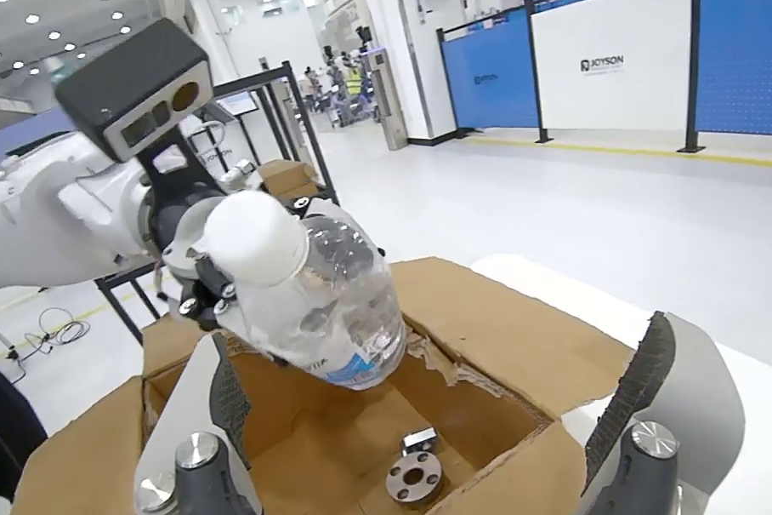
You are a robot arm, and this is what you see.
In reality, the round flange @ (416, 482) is 2 in wide.
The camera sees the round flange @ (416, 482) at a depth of 16 in.
